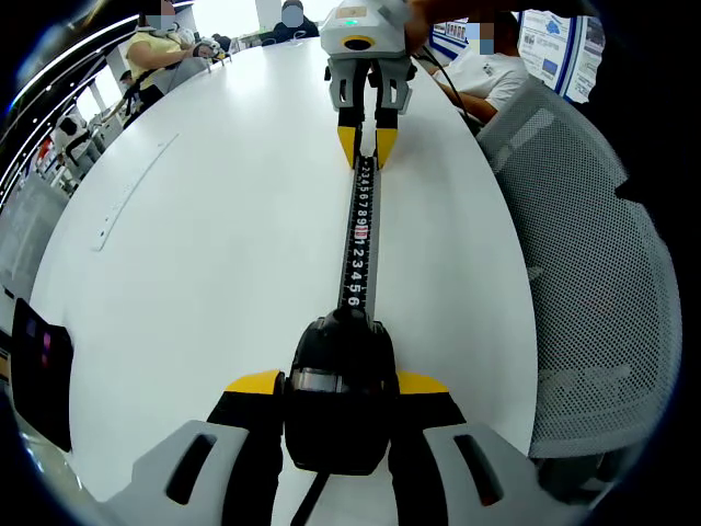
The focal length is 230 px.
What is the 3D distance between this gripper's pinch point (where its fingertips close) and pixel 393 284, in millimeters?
95

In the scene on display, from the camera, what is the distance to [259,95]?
0.404m

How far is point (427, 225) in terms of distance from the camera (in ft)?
0.712

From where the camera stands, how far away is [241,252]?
0.684 ft

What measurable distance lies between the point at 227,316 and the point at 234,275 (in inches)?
1.53

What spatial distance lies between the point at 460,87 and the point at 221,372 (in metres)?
1.233

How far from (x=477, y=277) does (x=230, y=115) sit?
51.3 cm

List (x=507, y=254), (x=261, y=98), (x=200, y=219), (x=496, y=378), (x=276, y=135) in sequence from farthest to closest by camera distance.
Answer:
1. (x=261, y=98)
2. (x=276, y=135)
3. (x=200, y=219)
4. (x=507, y=254)
5. (x=496, y=378)

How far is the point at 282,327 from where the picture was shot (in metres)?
0.177

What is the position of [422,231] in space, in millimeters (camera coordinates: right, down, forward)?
(75, -34, 213)

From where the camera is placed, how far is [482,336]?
0.168m

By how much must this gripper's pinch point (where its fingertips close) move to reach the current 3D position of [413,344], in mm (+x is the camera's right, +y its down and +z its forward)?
(51, 3, 54)

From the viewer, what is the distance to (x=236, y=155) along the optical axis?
286 mm

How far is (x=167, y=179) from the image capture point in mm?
281

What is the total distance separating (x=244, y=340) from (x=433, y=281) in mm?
167

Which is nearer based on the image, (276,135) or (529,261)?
(529,261)

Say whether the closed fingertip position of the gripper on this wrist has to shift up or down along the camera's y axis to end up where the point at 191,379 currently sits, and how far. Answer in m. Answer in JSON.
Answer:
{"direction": "down", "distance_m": 0.041}

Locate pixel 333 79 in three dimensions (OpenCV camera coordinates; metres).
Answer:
(-0.012, -0.202, 0.191)

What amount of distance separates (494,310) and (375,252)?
0.125m

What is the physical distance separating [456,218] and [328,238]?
13.5cm

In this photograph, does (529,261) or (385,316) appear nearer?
(385,316)

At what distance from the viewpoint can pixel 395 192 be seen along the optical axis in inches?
9.31

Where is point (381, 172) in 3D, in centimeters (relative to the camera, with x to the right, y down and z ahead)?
(4.3, -10.8, 25.0)

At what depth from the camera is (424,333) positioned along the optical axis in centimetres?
17.3

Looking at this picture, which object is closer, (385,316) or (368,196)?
(385,316)

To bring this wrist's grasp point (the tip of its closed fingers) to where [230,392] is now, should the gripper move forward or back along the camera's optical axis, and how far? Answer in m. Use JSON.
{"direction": "back", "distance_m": 0.037}

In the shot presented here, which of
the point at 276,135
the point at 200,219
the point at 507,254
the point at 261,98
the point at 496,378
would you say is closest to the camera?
the point at 496,378
